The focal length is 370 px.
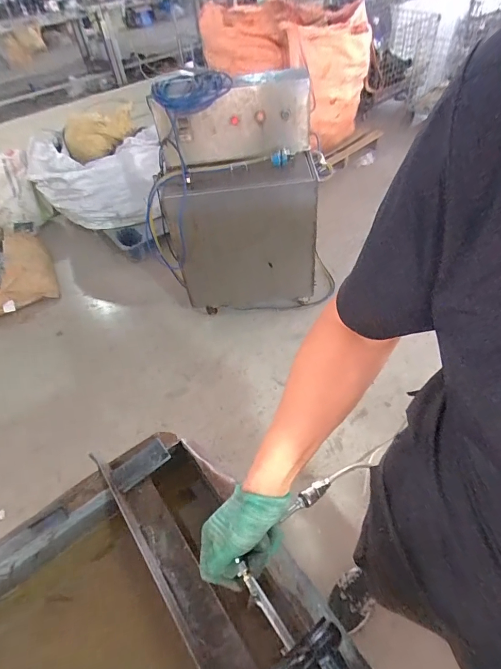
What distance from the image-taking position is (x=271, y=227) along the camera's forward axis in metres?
1.620

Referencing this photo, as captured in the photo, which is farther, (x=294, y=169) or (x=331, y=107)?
(x=331, y=107)

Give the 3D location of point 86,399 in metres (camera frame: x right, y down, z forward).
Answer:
(-0.784, 0.310, 1.776)

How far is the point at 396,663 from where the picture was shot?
109.3 cm

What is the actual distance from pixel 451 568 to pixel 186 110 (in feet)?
5.201

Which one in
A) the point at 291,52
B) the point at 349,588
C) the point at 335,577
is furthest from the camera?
the point at 291,52

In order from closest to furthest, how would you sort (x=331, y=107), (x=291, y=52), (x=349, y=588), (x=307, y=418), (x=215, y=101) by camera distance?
(x=307, y=418), (x=349, y=588), (x=215, y=101), (x=291, y=52), (x=331, y=107)

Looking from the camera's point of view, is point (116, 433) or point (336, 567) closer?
point (336, 567)

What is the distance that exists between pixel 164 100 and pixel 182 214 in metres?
0.417

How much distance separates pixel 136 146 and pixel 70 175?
443 millimetres

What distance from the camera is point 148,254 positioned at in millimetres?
2301

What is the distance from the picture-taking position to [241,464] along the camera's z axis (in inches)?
57.74

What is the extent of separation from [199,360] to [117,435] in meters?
0.512

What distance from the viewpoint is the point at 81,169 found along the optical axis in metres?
2.253

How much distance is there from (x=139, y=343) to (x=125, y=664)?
4.818 feet

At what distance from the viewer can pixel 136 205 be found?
241.7 centimetres

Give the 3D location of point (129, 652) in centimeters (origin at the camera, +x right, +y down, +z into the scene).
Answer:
(-19.9, 52.3, 61.1)

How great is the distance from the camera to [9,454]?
164.7 cm

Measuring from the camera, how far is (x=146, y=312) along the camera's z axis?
80.86 inches

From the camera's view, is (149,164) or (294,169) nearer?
(294,169)

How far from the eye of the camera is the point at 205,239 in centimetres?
160.4

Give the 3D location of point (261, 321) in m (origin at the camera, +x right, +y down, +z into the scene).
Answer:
(0.059, -0.070, 1.969)

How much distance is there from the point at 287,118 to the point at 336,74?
4.285ft
